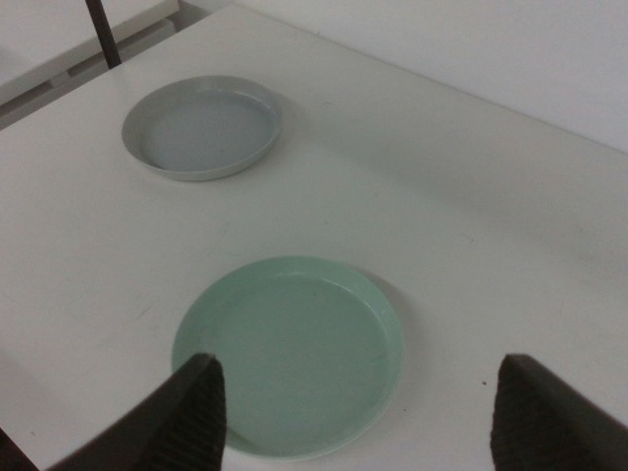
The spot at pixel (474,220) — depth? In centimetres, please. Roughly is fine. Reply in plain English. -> 58 cm.
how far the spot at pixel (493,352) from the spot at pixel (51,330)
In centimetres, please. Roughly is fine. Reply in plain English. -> Roughly 38 cm.
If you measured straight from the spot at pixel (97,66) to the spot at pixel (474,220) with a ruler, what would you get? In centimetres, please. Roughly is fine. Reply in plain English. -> About 61 cm.
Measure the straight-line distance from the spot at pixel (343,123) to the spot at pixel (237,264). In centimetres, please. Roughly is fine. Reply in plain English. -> That's roughly 23 cm.
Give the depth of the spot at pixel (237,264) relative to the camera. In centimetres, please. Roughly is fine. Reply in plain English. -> I'd say 57 cm.
